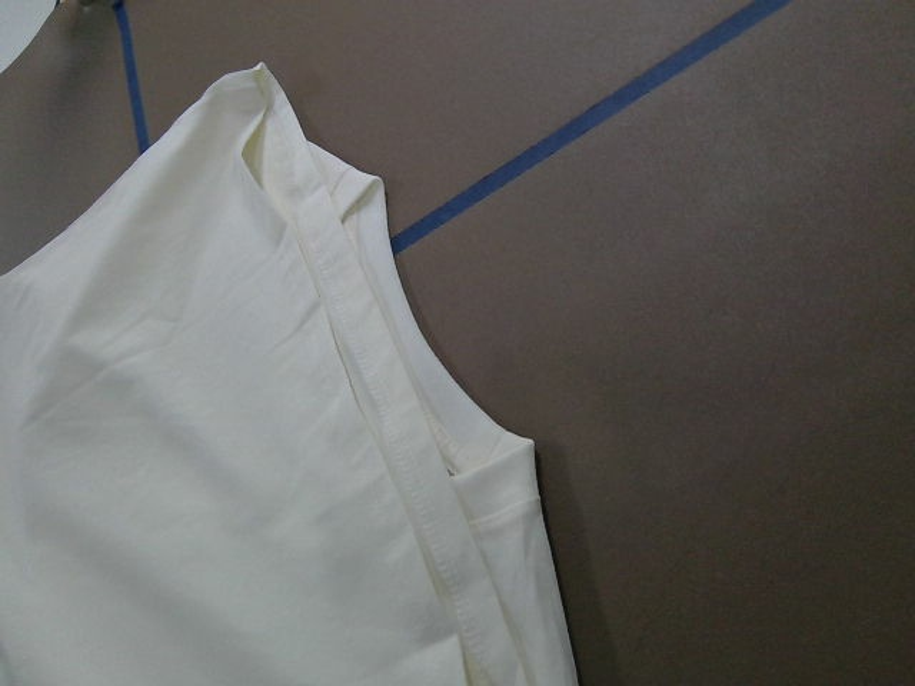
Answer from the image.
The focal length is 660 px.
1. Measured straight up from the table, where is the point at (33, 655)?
Its height is 1.8 centimetres.
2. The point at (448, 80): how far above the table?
It's 0.0 centimetres up.
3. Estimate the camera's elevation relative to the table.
The camera is at 25.6 centimetres.
